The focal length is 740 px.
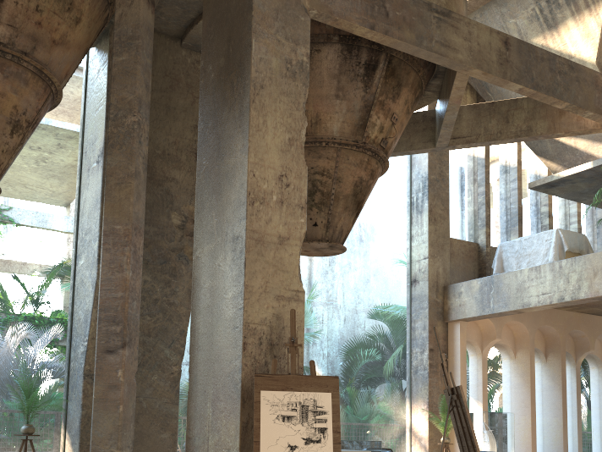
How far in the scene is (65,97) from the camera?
1911 inches

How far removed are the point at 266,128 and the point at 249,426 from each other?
265cm

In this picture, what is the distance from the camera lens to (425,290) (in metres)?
14.6

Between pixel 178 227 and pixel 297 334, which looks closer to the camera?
pixel 297 334

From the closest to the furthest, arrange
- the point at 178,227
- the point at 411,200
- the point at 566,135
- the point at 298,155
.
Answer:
the point at 298,155 < the point at 178,227 < the point at 566,135 < the point at 411,200

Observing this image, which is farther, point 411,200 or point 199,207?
point 411,200

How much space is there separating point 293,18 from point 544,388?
11.5m

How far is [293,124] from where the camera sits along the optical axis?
7015mm

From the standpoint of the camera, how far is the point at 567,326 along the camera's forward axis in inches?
633

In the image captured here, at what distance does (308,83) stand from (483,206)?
9385 millimetres

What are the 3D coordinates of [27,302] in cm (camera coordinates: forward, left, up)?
(4336, 1627, -448)

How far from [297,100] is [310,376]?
262 centimetres

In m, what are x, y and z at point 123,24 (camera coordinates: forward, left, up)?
(8.06, 1.85, 2.07)

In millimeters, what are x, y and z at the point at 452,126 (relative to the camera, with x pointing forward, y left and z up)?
(11598, -2263, 1455)

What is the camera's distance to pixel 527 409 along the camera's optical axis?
15.0 m

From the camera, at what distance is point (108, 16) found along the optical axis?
9.29 metres

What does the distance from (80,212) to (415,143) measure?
551 centimetres

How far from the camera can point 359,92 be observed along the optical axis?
10.0 meters

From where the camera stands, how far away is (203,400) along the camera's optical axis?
667cm

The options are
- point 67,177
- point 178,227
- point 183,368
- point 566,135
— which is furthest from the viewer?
point 67,177

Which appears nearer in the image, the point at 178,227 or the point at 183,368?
the point at 178,227

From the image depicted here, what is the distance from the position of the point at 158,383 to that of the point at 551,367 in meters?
9.60

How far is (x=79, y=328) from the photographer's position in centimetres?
958
